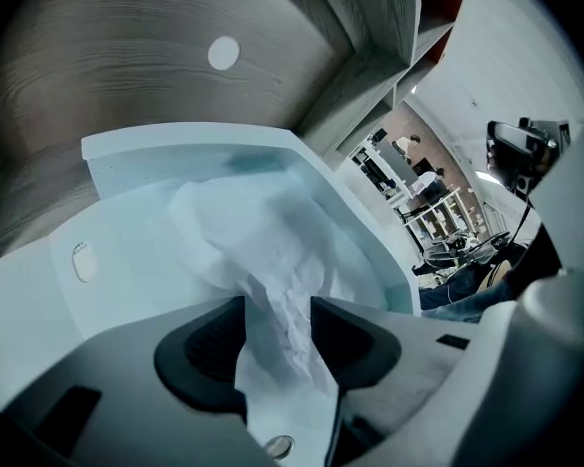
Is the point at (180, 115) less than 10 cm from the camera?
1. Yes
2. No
2
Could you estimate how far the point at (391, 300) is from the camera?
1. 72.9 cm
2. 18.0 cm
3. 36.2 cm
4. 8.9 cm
2
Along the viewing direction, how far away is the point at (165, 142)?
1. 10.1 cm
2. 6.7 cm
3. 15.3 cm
2
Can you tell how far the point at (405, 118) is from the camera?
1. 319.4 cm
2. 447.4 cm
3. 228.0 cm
1
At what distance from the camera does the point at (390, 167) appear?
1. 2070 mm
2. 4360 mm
1
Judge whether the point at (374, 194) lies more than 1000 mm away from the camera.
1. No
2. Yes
1
